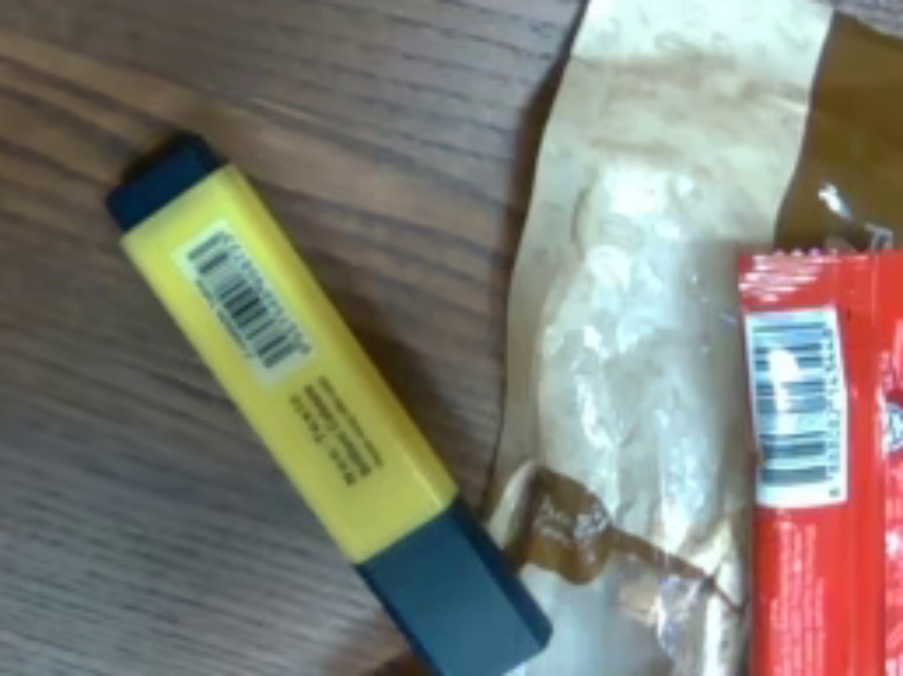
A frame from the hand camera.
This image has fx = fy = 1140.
Sliding the barcode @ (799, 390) straight sideways out of the frame, which way is the longer trip, left or right? -> left
If this image loads line by line from the top down, which of the barcode or the snack pouch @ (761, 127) appears on screen first? -> the snack pouch
In a Cartesian frame with y pointing up over the image, would subtracting the y of the snack pouch from the y of the barcode give a negative or positive number? -> negative
To set a sponge in the opposite half of the image from the snack pouch, should the robot put it in the right or left half? -> left
